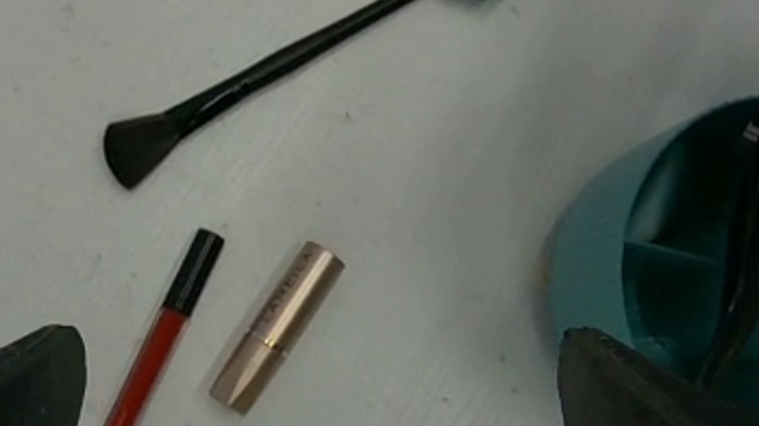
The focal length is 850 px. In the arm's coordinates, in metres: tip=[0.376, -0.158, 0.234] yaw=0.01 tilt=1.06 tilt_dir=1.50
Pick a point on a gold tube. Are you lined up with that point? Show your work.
Gold tube: pixel (279, 327)
Spot straight below the gripper: (264, 377)
Gap right in the picture ≈ 0.005 m
Gap up in the picture ≈ 0.021 m
Picture right, in the arm's axes = (cos(yaw), sin(yaw)) = (cos(0.01), sin(0.01)) = (1.000, 0.010)
Picture up, in the arm's axes = (-sin(yaw), cos(yaw)) = (-0.010, 1.000)
Move = gap right × picture right + gap up × picture up = 0.005 × (1.000, 0.010) + 0.021 × (-0.010, 1.000) = (0.005, 0.021) m
Target = tip + move = (0.376, -0.158) + (0.005, 0.021) = (0.381, -0.137) m
Distance to move = √(0.005² + 0.021²) = 0.022 m
Lined up (within 0.02 m)? 0.022 ≥ 0.02, so no
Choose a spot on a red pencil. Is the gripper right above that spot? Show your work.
Red pencil: pixel (157, 340)
Spot straight below the gripper: (264, 377)
Gap right in the picture ≈ -0.046 m
Gap up in the picture ≈ 0.016 m
Picture right, in the arm's axes = (cos(yaw), sin(yaw)) = (cos(0.01), sin(0.01)) = (1.000, 0.010)
Picture up, in the arm's axes = (-sin(yaw), cos(yaw)) = (-0.010, 1.000)
Move = gap right × picture right + gap up × picture up = -0.046 × (1.000, 0.010) + 0.016 × (-0.010, 1.000) = (-0.046, 0.016) m
Target = tip + move = (0.376, -0.158) + (-0.046, 0.016) = (0.330, -0.142) m
Distance to move = √((-0.046)² + 0.016²) = 0.049 m
Lined up (within 0.02 m)? 0.049 ≥ 0.02, so no
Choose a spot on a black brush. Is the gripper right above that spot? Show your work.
Black brush: pixel (259, 81)
Spot straight below the gripper: (264, 377)
Gap right in the picture ≈ -0.004 m
Gap up in the picture ≈ 0.134 m
Picture right, in the arm's axes = (cos(yaw), sin(yaw)) = (cos(0.01), sin(0.01)) = (1.000, 0.010)
Picture up, in the arm's axes = (-sin(yaw), cos(yaw)) = (-0.010, 1.000)
Move = gap right × picture right + gap up × picture up = -0.004 × (1.000, 0.010) + 0.134 × (-0.010, 1.000) = (-0.005, 0.134) m
Target = tip + move = (0.376, -0.158) + (-0.005, 0.134) = (0.371, -0.024) m
Distance to move = √((-0.005)² + 0.134²) = 0.134 m
Lined up (within 0.02 m)? 0.134 ≥ 0.02, so no
